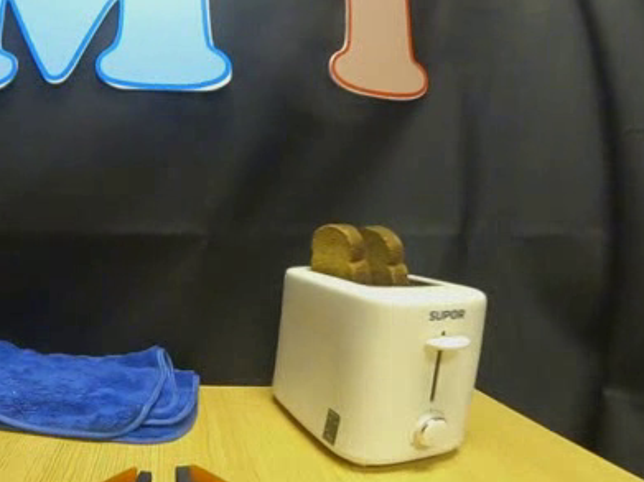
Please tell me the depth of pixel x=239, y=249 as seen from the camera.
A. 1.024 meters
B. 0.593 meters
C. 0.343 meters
B. 0.593 meters
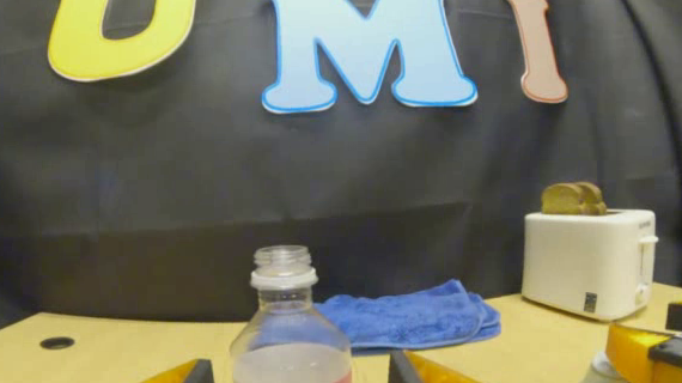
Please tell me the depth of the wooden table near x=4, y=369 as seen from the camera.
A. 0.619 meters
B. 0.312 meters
B. 0.312 meters
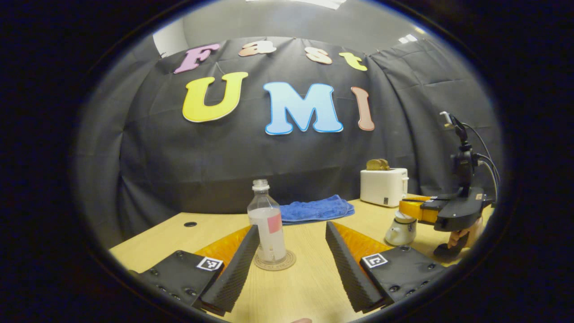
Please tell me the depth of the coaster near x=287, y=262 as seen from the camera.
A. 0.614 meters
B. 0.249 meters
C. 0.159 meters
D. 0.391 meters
B. 0.249 meters
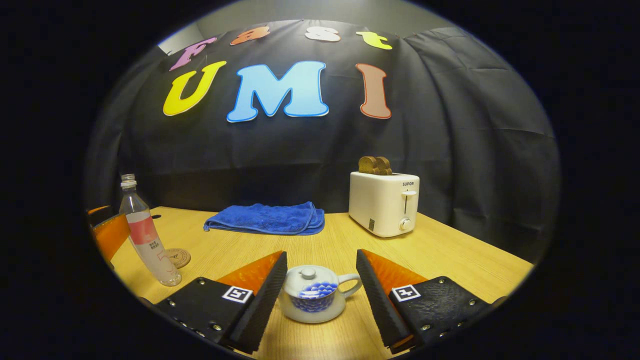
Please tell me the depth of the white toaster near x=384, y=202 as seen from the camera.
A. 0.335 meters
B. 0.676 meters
A. 0.335 meters
